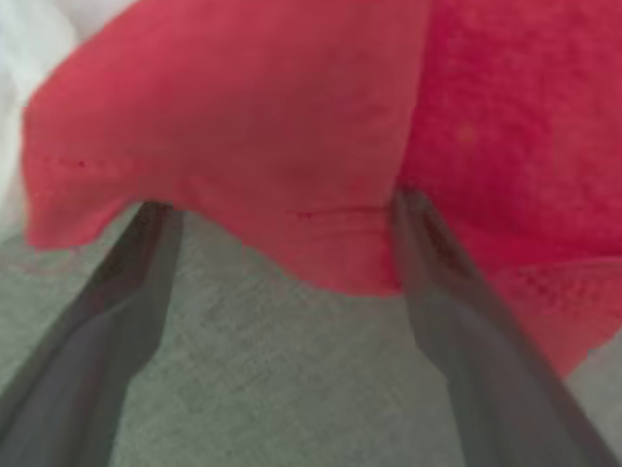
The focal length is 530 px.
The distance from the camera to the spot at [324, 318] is 11.2 centimetres.
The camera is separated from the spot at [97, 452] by 6.9 centimetres.
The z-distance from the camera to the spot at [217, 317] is 10.9 centimetres.
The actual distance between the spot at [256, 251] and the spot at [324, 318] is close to 2.0 centimetres.
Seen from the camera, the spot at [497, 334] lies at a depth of 7.4 centimetres.
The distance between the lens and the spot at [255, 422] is 11.3 centimetres.
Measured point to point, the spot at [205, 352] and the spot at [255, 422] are 1.8 centimetres apart.
